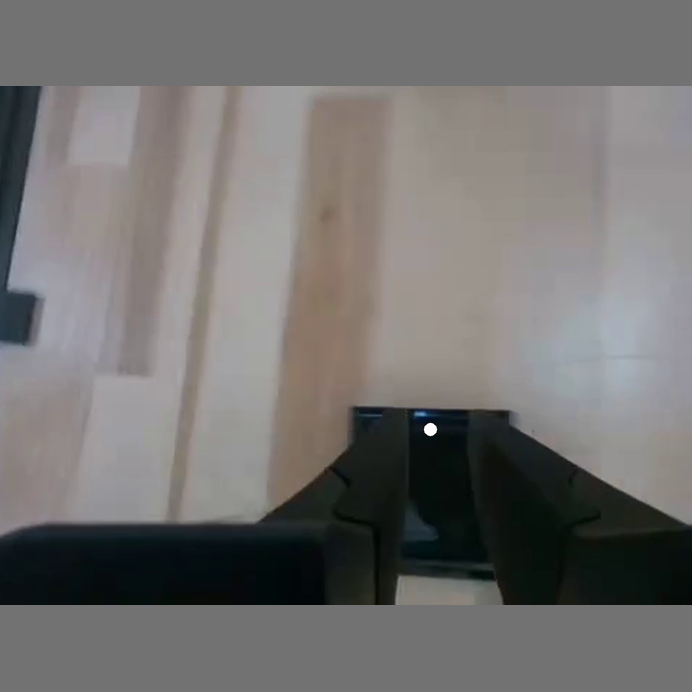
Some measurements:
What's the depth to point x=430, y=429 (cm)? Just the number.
18.7
